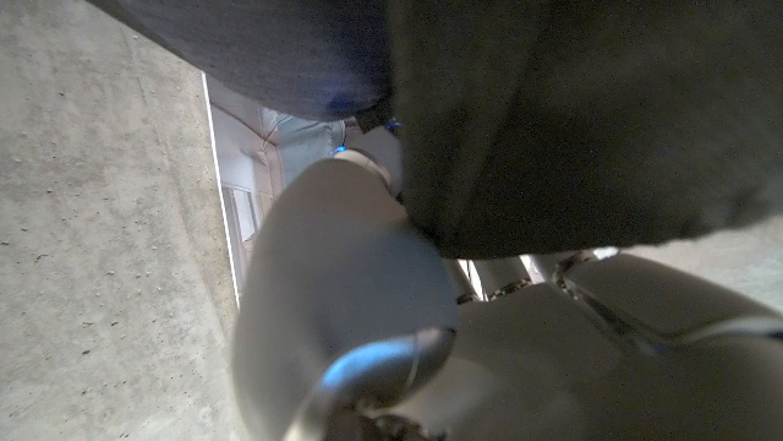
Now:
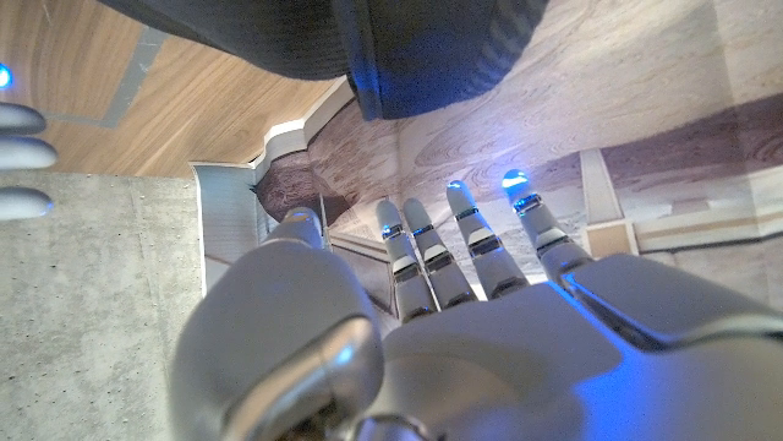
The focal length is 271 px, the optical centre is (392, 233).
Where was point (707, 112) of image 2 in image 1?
out of view
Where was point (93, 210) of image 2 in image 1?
[88, 41]
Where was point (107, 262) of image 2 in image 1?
[112, 101]
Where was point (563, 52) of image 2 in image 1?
out of view
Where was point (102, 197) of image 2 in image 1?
[94, 28]
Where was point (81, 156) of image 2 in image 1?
out of view
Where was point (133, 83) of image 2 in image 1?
out of view
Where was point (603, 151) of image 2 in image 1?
out of view
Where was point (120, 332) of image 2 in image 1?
[137, 172]
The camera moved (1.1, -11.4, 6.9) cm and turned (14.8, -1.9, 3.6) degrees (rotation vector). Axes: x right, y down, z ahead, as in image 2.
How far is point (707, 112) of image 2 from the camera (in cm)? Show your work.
In image 1: out of view, so can't triangulate
Depth by eye: about 15.5 cm
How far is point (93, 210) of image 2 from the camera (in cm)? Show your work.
In image 1: (88, 41)
Lens distortion: small, but non-square pixels can throw off triangulation
Depth by eye: about 54.5 cm
